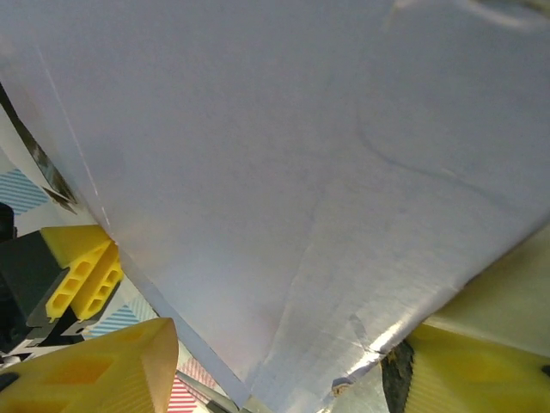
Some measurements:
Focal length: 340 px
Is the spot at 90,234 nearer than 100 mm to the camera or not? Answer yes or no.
no
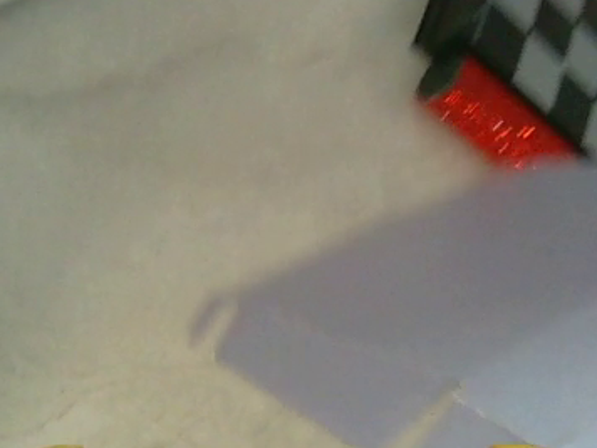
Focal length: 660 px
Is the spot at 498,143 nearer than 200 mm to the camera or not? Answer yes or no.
no
